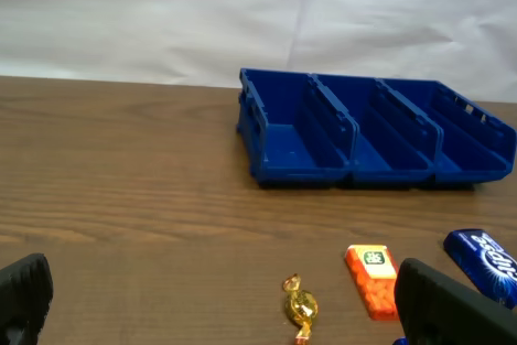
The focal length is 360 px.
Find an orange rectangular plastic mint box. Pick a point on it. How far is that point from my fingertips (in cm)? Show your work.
Where the fingertips would meet: pixel (216, 279), depth ~ 9.6 cm
Orange rectangular plastic mint box: pixel (369, 260), depth ~ 30.9 cm
Forward = object depth - fingertip depth = 30.9 - 9.6 = 21.3 cm
Right of the fingertips ~ 13.4 cm
Down from the fingertips ~ 6.3 cm
Straight-line distance = sqrt(forward**2 + right**2 + down**2) = sqrt(21.3**2 + 13.4**2 + 6.3**2) = 25.9 cm
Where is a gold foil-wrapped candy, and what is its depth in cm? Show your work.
Location: (301, 302)
Edges: (287, 313), (316, 304)
Apparent size = sqrt((316 - 287)**2 + (313 - 304)**2) = 30 px
Actual size ~ 2.3 cm
Distance = focal length * actual size / apparent size = 360 * 2.3 / 30 = 27.6 cm
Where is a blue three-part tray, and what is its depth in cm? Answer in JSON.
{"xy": [337, 130], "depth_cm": 39.1}
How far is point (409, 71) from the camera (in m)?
0.63
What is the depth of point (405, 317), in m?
0.09
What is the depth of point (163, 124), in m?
0.50
